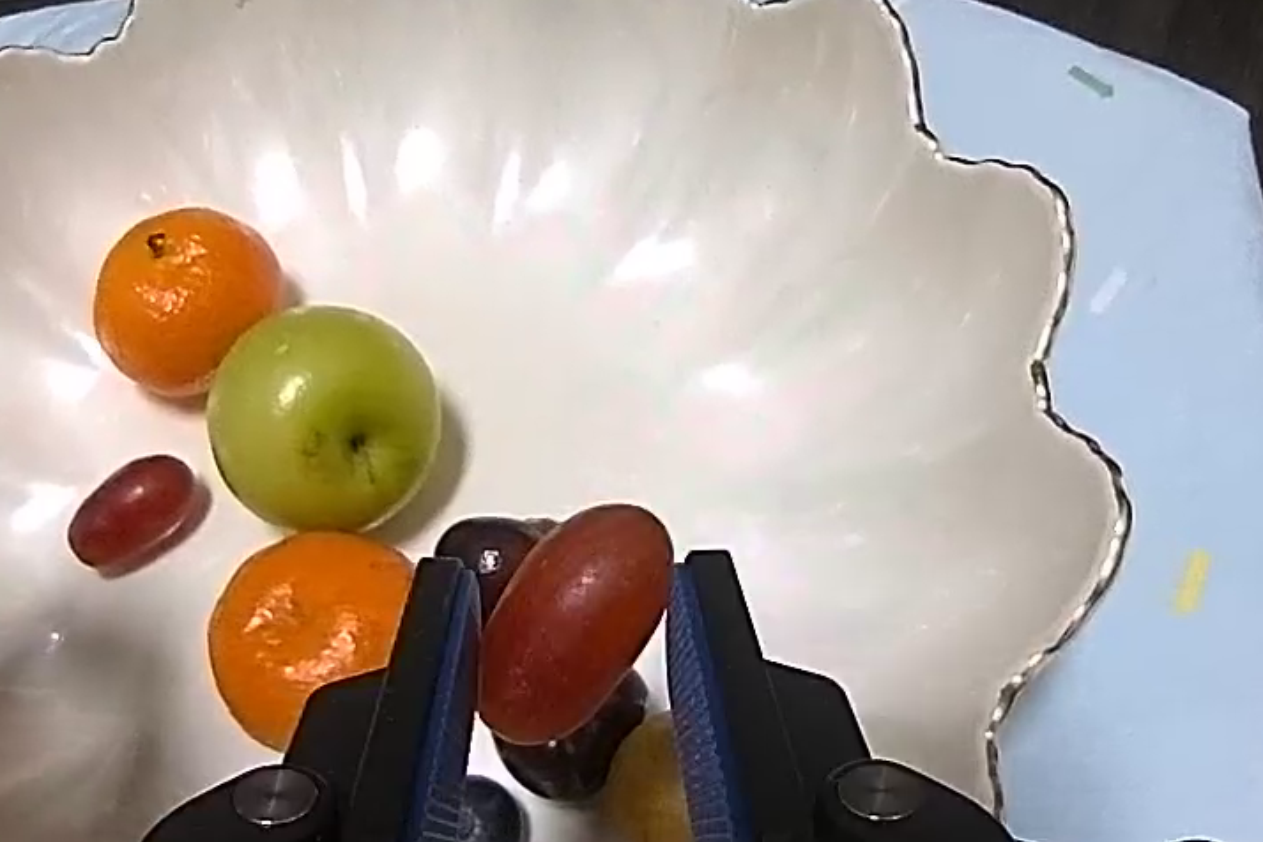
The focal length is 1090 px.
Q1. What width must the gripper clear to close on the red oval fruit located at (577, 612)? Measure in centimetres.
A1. 1.7 cm

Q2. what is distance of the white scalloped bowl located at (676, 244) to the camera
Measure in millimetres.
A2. 263 mm

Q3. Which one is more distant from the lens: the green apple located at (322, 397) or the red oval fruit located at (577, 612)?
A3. the green apple

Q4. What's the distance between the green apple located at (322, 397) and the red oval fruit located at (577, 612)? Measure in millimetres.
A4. 107 mm

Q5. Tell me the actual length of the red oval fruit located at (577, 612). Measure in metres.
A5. 0.031 m

